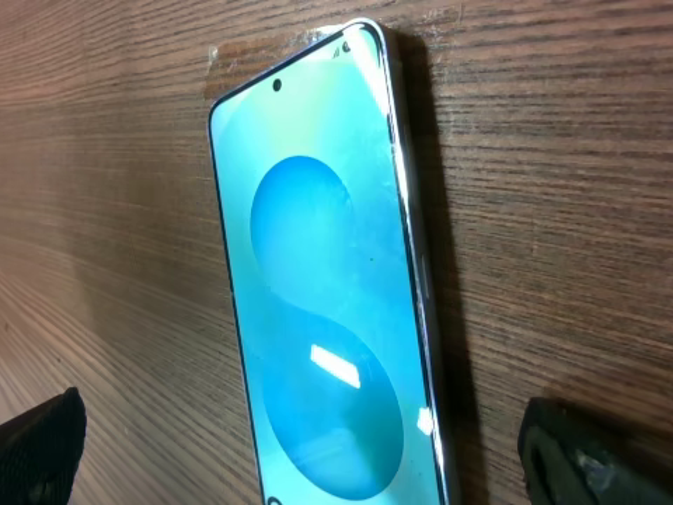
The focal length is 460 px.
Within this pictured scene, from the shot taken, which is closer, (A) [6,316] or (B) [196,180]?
(B) [196,180]

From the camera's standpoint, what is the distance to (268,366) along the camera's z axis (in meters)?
0.136

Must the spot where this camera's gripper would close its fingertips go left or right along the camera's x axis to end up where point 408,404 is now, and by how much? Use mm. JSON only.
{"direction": "right", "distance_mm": 24}

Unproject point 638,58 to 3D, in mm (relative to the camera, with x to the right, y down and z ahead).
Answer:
(53, -34, 83)

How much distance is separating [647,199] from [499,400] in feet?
0.166

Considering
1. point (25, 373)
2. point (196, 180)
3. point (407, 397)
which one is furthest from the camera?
point (25, 373)

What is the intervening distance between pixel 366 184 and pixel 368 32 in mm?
34

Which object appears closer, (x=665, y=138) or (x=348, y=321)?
(x=665, y=138)

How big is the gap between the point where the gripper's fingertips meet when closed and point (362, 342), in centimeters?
2.6

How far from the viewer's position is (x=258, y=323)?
13.7 cm

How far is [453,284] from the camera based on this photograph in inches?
4.26

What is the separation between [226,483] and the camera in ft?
0.565

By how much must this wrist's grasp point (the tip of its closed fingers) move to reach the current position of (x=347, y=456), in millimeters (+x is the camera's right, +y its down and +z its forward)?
(10, 19, 25)

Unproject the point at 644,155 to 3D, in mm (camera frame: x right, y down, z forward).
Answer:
(54, -17, 84)

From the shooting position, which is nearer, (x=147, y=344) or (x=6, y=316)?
(x=147, y=344)

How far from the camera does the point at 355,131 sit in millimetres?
109

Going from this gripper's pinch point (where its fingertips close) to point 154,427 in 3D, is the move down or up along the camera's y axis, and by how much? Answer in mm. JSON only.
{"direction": "down", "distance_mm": 46}

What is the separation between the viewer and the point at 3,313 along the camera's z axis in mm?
335

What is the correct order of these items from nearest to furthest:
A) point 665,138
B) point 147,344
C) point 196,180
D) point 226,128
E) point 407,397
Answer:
point 665,138 → point 407,397 → point 226,128 → point 196,180 → point 147,344

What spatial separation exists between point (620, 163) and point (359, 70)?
2.25 inches

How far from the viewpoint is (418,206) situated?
10.6 centimetres

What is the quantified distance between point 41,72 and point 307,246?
226 mm

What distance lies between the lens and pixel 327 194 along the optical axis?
4.53 inches

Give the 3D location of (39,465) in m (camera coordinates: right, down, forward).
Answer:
(-0.052, 0.037, 0.076)

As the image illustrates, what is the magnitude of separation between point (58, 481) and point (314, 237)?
7.6 centimetres

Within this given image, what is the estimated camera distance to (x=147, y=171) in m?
0.185

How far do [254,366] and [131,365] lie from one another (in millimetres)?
102
